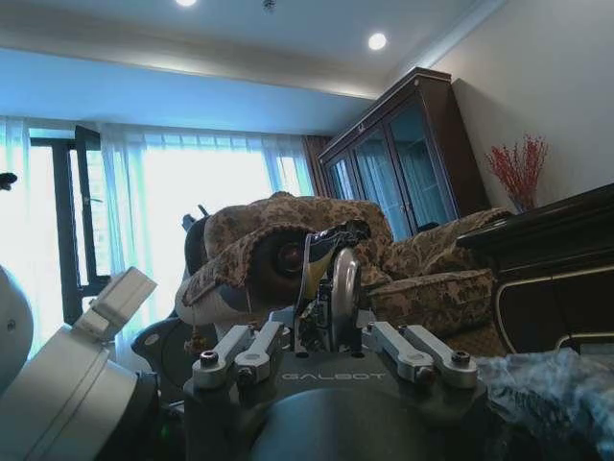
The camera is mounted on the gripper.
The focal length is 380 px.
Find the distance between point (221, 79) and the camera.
2.95 meters
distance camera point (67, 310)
2.98 meters
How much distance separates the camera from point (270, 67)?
3.19 meters
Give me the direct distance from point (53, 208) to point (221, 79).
1.80 meters
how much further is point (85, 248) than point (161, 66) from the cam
0.41 meters
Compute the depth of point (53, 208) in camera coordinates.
3.17 meters
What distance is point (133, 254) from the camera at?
3.22 meters
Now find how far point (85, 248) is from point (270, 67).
2.18 meters
